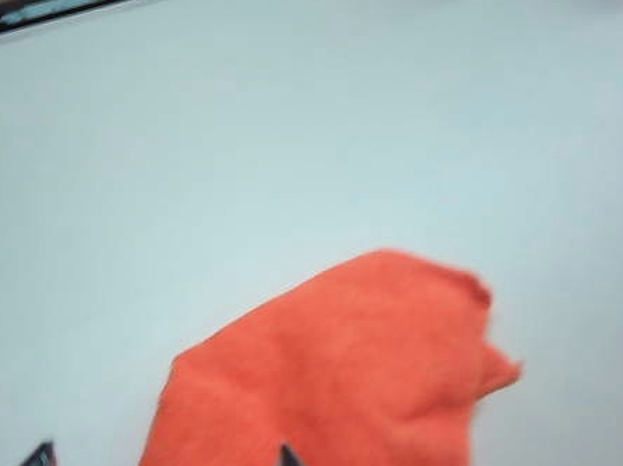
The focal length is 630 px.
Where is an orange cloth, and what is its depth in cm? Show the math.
Position in the image: (354, 409)
Edges: (159, 399), (479, 399)
Apparent size = 479 − 159 = 320 px
Physical size ≈ 15.5 cm
Distance = focal length × physical size ÷ apparent size = 630 × 15.5 ÷ 320 = 30.5 cm
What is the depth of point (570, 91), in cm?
49.5
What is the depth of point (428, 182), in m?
0.428
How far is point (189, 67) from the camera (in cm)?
52.9
